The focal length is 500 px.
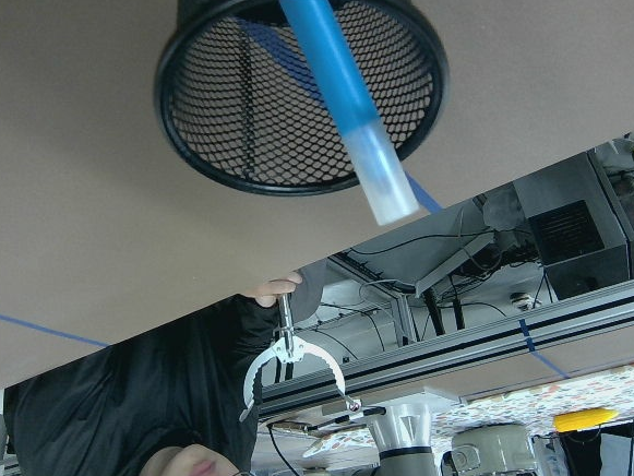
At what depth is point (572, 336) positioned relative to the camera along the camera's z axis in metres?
0.862

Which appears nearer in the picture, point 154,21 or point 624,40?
point 154,21

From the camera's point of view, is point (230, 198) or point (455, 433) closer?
point (230, 198)

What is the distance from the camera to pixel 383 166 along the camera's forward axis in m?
0.152

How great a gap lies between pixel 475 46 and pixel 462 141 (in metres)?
0.076

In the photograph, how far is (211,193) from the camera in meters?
0.352

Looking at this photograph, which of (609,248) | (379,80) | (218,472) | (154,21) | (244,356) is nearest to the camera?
(379,80)

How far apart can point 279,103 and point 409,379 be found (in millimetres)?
874

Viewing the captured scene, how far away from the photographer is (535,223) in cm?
138.8

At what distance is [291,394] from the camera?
112.4 cm

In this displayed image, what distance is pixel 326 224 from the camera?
40.1 cm

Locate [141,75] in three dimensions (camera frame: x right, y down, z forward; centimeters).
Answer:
(-9.0, -8.3, 25.9)

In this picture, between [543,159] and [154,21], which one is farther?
[543,159]

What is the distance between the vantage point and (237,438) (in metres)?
1.025

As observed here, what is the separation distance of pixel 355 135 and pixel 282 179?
0.058m

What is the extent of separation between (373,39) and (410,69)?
0.120 feet

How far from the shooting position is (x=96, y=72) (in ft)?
0.834

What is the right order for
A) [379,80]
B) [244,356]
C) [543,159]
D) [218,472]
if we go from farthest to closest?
[244,356], [218,472], [543,159], [379,80]

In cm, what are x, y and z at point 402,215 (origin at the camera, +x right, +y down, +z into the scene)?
(2.6, -0.7, 15.3)

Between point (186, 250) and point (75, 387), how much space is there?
1.767 feet

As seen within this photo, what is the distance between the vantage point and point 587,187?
1348mm

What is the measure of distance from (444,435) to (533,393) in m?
0.548

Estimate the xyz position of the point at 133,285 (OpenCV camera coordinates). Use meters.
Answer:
(-0.167, 0.043, 0.459)
